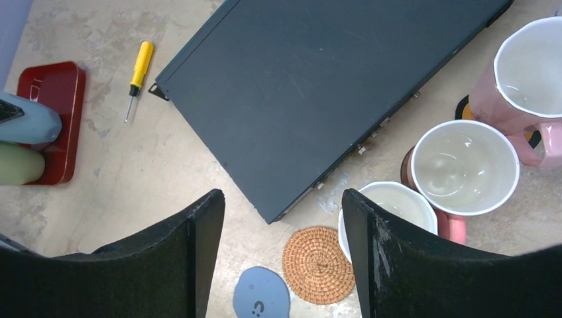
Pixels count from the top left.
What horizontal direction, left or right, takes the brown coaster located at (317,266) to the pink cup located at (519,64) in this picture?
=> right
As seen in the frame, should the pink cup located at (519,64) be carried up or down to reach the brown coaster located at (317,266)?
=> down
